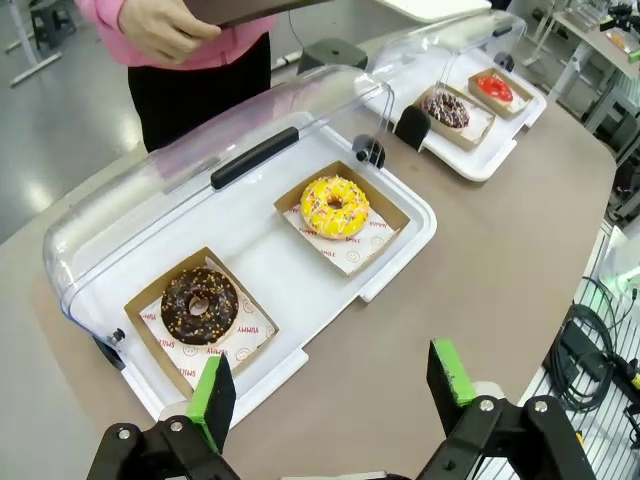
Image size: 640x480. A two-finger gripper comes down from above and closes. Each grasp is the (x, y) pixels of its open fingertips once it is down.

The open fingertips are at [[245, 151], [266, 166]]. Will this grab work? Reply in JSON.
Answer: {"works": true}

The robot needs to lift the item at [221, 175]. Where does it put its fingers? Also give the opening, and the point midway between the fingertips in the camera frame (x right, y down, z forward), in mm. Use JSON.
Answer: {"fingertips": [[241, 145], [270, 173]], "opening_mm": 52, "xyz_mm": [-55, -74, 303]}

